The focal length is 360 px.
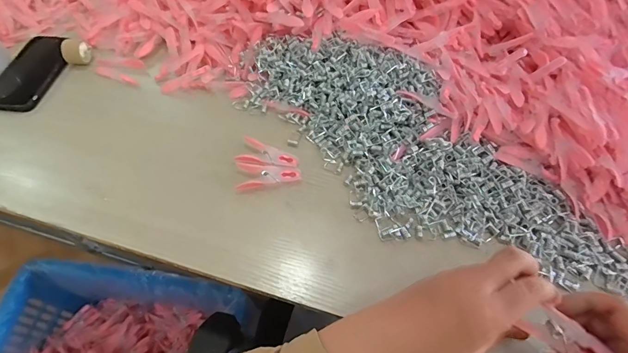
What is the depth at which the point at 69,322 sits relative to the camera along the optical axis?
836 mm

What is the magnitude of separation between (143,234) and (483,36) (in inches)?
20.60

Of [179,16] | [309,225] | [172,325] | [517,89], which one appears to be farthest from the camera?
[172,325]

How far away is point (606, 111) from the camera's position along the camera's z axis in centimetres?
41.7

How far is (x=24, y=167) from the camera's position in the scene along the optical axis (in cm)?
45.4

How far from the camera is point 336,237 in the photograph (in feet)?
1.309

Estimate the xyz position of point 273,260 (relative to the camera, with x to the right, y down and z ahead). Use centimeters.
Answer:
(-4.4, 9.1, 39.2)

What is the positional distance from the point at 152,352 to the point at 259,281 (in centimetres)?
52.0

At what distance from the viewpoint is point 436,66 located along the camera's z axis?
0.469 metres

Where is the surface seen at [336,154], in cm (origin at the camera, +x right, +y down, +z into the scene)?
(2.9, -2.8, 45.6)

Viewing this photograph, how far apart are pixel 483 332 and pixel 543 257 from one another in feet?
0.619

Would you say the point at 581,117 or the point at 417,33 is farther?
the point at 417,33

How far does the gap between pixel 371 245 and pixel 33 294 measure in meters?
0.742

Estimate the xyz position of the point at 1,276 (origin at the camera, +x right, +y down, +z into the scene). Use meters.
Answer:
(-0.926, 0.295, 1.070)

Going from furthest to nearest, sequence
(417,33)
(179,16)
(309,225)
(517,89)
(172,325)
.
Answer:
(172,325), (179,16), (417,33), (517,89), (309,225)

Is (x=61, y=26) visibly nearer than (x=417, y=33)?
No

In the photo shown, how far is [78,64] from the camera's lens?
0.553 meters

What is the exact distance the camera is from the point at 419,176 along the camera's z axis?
42.8 centimetres

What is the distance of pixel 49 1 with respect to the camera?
0.628 m

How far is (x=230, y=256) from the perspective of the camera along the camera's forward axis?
1.290 feet

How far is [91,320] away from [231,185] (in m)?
0.646

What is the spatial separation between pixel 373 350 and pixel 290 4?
461 millimetres
